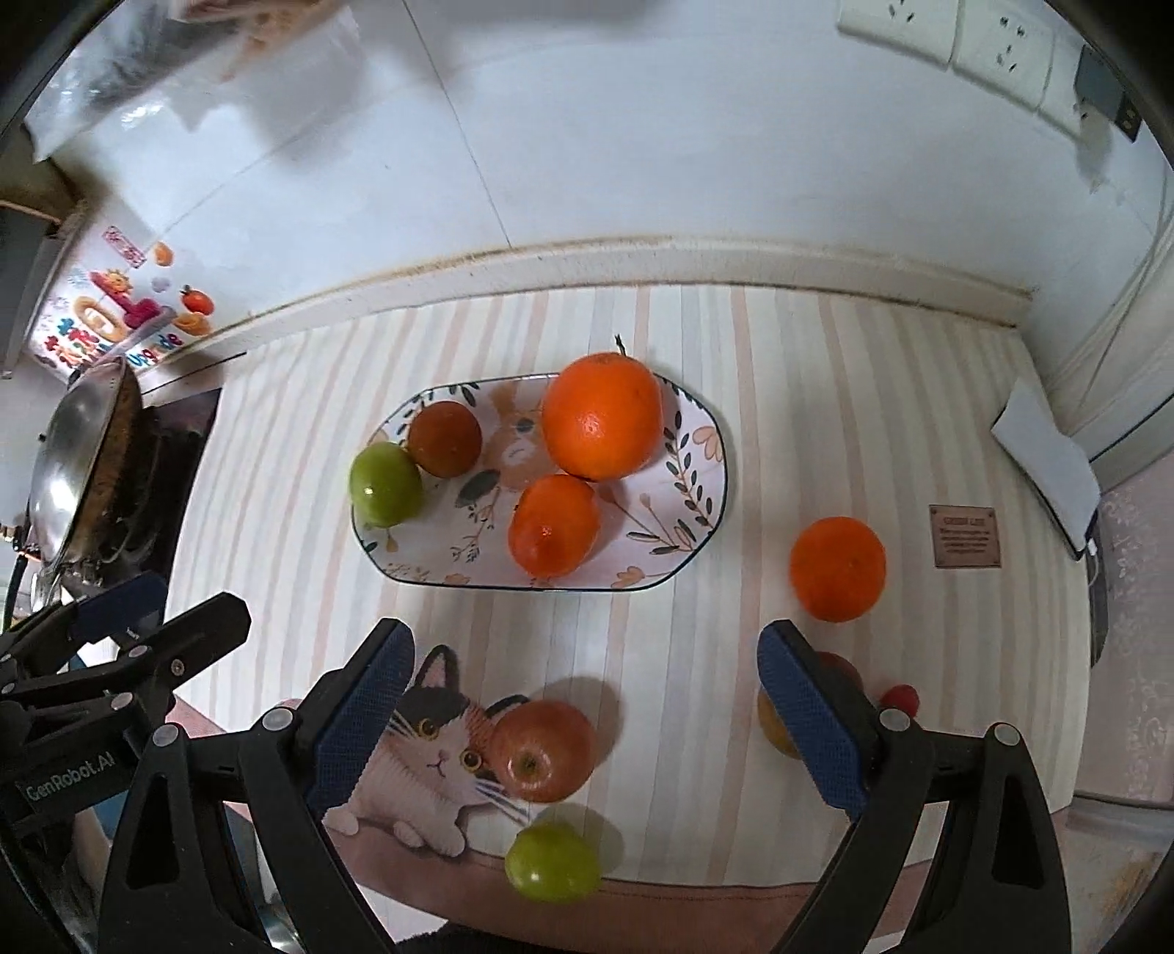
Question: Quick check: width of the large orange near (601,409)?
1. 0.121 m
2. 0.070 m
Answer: 2

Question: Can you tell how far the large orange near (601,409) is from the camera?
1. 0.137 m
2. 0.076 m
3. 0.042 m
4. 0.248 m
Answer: 4

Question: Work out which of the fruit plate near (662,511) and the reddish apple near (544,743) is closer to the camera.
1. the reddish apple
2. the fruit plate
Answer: 1

